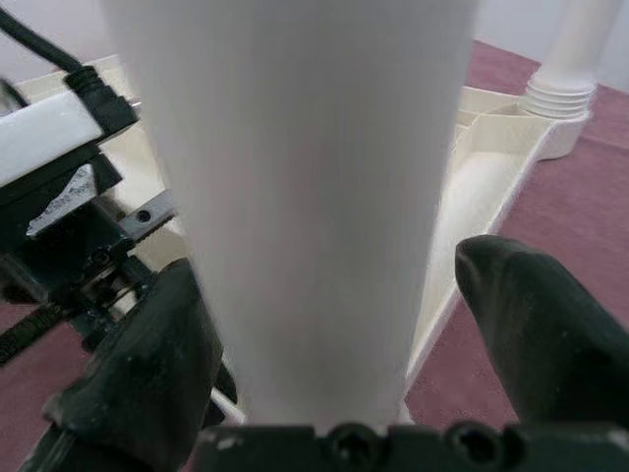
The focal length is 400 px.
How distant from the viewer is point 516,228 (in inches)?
10.76

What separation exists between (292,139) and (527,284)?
0.06 metres

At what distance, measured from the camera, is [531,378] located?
0.233ft

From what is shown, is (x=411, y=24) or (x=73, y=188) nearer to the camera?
(x=411, y=24)

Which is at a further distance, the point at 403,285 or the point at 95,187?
the point at 95,187

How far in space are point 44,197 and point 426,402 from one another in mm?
168

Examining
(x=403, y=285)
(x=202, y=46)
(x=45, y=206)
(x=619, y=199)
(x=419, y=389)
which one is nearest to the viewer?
(x=202, y=46)

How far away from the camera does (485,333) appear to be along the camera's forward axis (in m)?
0.09

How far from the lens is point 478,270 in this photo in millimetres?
90

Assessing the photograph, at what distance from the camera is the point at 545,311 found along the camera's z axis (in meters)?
0.07

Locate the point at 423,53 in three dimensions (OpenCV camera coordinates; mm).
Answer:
(13, -22, 48)

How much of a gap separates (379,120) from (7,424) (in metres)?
0.20

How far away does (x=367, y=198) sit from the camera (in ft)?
0.18

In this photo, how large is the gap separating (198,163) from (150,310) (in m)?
0.03

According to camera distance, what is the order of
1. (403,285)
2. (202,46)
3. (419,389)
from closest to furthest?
(202,46) < (403,285) < (419,389)

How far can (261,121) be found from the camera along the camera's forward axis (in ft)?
0.16

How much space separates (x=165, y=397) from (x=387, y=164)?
0.05 metres

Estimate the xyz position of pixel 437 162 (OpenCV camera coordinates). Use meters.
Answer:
(0.019, -0.011, 0.062)

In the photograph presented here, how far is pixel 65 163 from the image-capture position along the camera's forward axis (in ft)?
0.33

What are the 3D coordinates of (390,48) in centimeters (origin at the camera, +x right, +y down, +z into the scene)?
(0.9, -2.1, 4.5)

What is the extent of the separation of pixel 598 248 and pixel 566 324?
9.64 inches

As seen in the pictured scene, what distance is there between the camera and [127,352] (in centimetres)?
6.3

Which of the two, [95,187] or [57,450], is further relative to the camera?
[95,187]
